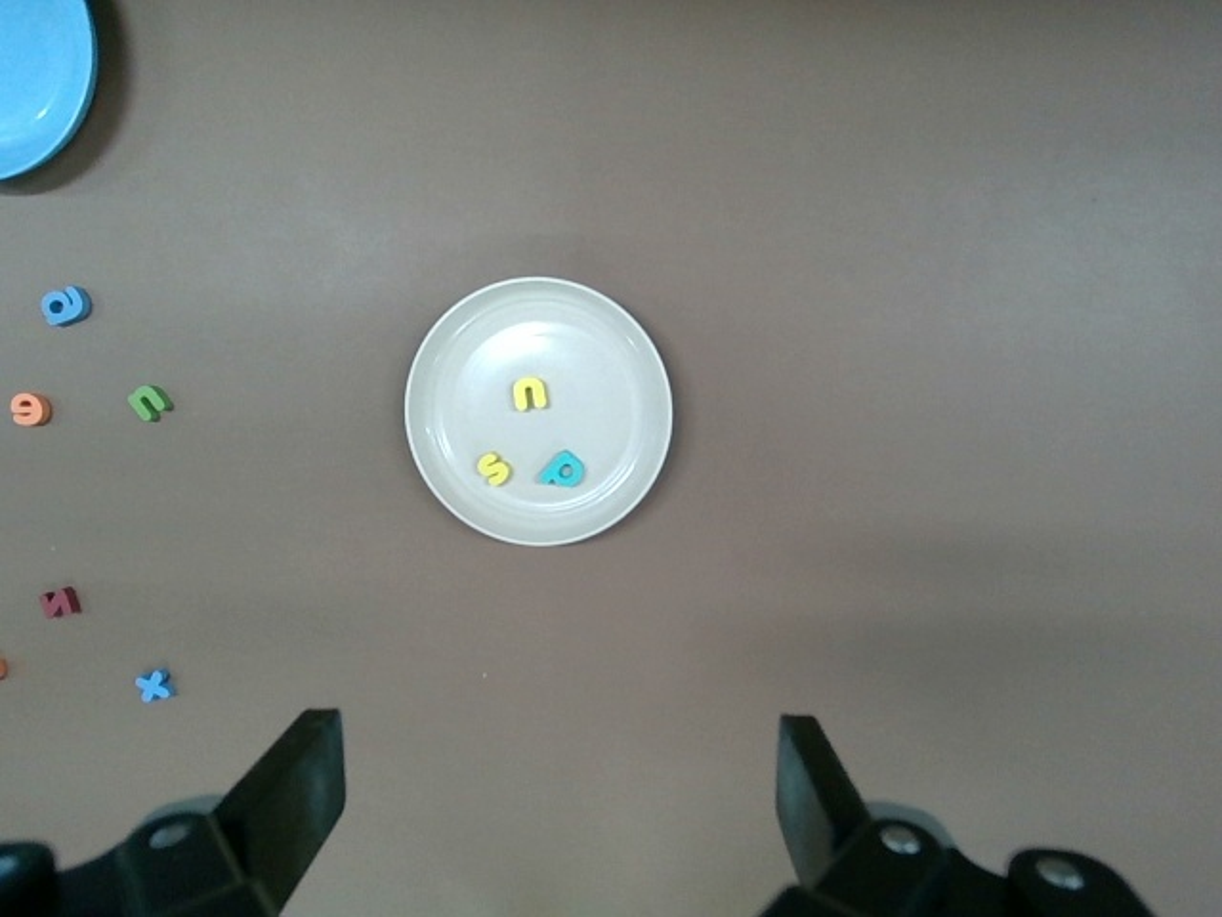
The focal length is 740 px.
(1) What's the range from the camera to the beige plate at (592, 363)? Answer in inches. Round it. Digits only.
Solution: 22
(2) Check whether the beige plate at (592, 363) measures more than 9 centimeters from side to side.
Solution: yes
